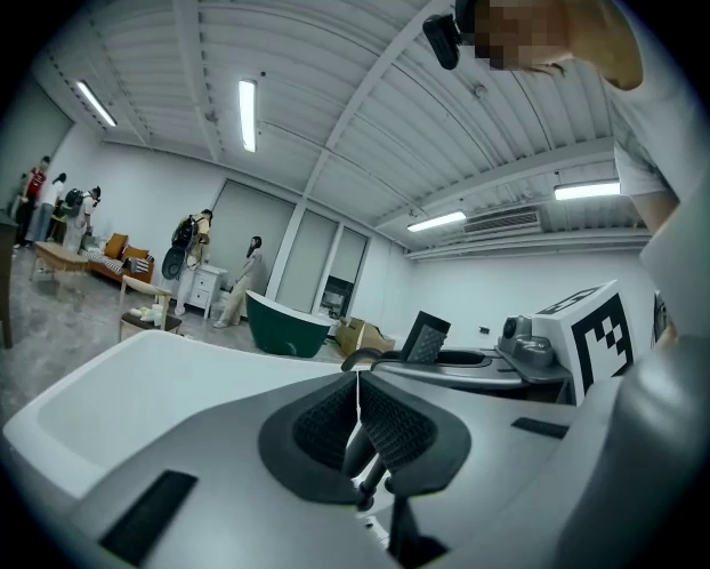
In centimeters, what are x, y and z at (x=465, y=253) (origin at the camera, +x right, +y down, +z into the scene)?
(245.6, -70.9, 342.5)

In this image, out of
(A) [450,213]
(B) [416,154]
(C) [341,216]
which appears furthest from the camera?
(C) [341,216]

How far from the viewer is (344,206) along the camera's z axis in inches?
145.12

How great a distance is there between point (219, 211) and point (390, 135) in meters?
3.372

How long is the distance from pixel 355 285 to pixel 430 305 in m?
1.896

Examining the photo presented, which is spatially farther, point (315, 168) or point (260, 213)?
point (260, 213)

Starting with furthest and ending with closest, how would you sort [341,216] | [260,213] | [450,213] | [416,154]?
[341,216] > [260,213] > [450,213] > [416,154]

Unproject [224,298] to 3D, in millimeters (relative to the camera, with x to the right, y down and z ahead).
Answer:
(-2549, 272, 2890)

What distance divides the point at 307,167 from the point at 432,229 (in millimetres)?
2823

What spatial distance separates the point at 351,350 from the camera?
2.931 metres

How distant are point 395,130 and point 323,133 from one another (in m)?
0.973

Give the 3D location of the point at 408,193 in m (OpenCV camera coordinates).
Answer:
(0.915, -1.578, 2.713)

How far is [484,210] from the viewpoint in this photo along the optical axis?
7.436 ft

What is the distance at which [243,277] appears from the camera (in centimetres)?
261.7

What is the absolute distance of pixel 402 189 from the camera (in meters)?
2.652

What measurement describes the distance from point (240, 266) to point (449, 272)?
14.923 feet

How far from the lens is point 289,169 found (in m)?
2.835

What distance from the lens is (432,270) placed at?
4.155 m

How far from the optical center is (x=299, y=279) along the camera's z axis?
143.05 inches

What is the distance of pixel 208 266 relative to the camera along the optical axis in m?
2.343

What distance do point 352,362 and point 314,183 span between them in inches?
142.45

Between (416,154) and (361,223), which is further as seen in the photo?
(361,223)

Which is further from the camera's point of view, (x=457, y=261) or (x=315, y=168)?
(x=457, y=261)
